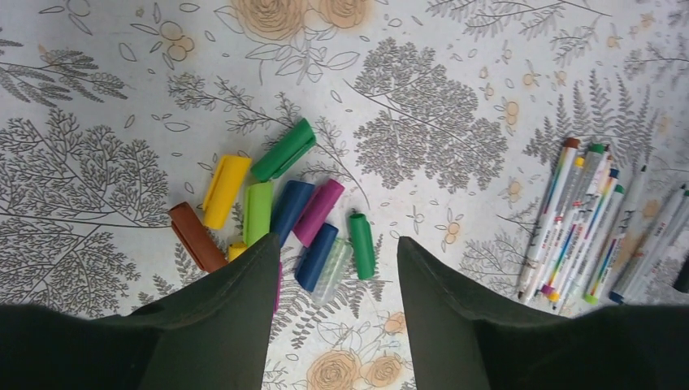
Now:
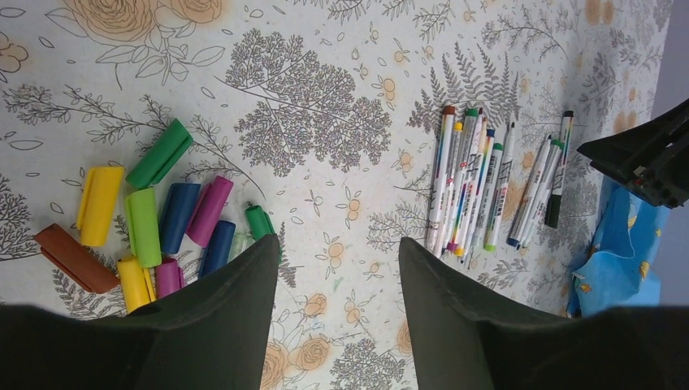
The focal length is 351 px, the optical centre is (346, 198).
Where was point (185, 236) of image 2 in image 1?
[291, 232]
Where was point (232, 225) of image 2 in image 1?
[335, 229]
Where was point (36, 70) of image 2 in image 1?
[197, 60]
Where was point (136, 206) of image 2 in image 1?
[254, 197]
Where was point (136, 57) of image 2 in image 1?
[279, 55]
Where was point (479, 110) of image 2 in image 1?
[606, 146]
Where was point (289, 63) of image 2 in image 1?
[417, 75]
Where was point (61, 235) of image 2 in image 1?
[189, 213]
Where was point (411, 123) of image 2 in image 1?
[528, 151]
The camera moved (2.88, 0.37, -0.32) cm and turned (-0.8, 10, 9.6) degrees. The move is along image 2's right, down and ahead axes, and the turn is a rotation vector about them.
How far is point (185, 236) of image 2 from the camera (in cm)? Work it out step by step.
In image 1: (291, 232)
Lens distortion: small
Without the rotation = (291, 232) rotated by (0.8, -10, -9.6) degrees = (233, 243)
Parallax in x = 233 - 185 = 48 px
Pixels from centre = 233 - 346 = -113 px
Depth = (focal length * move right - pixels from centre * move ahead) / parallax = (351 * 2.88 - (-113) * (-0.32)) / 48 = (1010.88 - 36.16) / 48 = 974.72 / 48 = 20.3 cm
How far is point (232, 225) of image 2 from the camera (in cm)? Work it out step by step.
In image 1: (335, 229)
Lens distortion: small
Without the rotation = (335, 229) rotated by (0.8, -10, -9.6) degrees = (278, 231)
Parallax in x = 278 - 232 = 46 px
Pixels from centre = 278 - 346 = -68 px
Depth = (focal length * move right - pixels from centre * move ahead) / parallax = (351 * 2.88 - (-68) * (-0.32)) / 46 = (1010.88 - 21.76) / 46 = 989.12 / 46 = 21.5 cm
